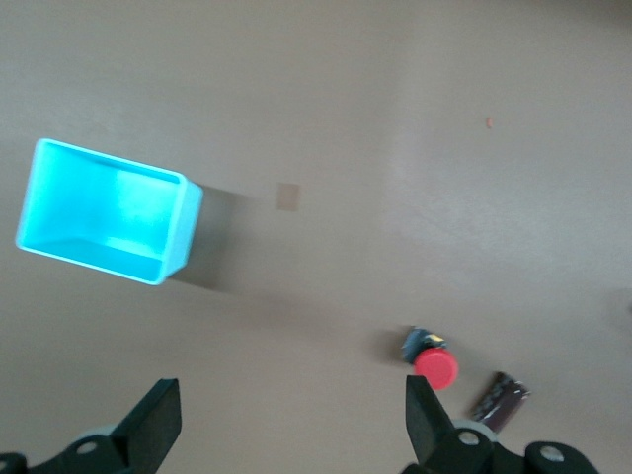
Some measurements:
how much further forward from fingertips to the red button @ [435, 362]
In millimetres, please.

The forward offset of the red button @ [435, 362] from the gripper's fingertips along the approach axis is 178 mm.

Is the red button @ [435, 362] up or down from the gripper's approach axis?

In the gripper's own frame, the vertical direction toward the red button @ [435, 362] is down.

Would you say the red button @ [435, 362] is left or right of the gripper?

To center on the red button @ [435, 362], the arm must translate right.

